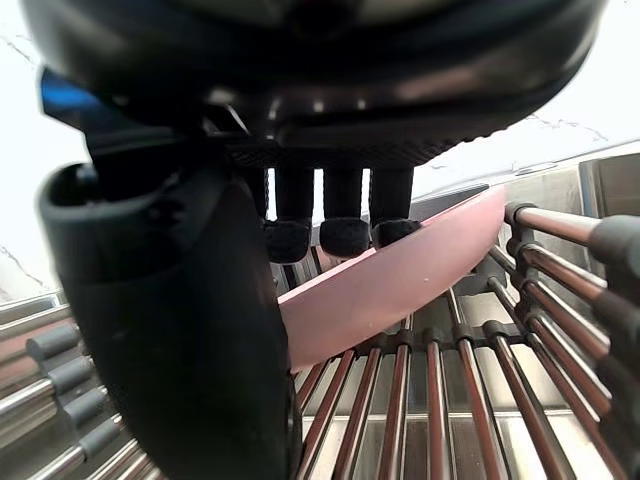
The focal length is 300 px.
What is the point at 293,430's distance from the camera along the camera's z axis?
0.080 m

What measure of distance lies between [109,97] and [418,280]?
0.299ft

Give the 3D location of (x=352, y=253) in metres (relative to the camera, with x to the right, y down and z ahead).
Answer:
(0.011, 0.004, 0.118)

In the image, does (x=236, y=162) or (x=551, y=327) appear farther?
(x=551, y=327)

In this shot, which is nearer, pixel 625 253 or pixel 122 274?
pixel 122 274

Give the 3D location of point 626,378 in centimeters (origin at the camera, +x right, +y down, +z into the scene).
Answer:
(8.3, 3.7, 8.0)

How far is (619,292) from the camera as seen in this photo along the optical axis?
0.272 feet

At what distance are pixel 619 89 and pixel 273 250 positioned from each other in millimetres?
441

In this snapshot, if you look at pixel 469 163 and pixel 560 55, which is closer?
pixel 560 55

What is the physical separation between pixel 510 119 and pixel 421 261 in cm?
5.0

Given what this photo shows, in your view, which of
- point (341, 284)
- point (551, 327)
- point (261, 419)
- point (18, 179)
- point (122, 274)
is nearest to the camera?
point (122, 274)

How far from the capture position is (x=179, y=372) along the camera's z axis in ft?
0.175

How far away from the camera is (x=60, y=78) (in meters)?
0.048

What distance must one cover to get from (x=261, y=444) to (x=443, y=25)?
0.281 feet

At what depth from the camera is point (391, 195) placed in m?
0.114

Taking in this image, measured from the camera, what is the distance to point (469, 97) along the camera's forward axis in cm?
5.3

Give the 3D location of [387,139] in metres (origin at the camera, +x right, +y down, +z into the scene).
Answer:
(0.014, -0.023, 0.067)

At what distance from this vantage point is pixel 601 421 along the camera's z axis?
0.085 meters

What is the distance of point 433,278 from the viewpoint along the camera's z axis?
103 mm

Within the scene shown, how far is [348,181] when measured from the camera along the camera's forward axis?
0.383 feet

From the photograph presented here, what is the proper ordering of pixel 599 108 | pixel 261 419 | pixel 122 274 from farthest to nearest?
pixel 599 108 > pixel 261 419 > pixel 122 274

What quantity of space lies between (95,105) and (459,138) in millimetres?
70

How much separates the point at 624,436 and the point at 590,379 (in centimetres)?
2.4
